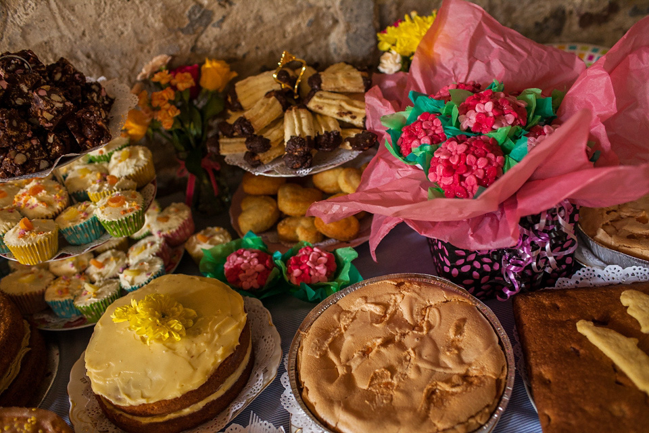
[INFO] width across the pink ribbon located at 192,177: 6.9 cm.
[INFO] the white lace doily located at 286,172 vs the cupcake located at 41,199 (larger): The white lace doily.
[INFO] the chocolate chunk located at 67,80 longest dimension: 5.6 cm.
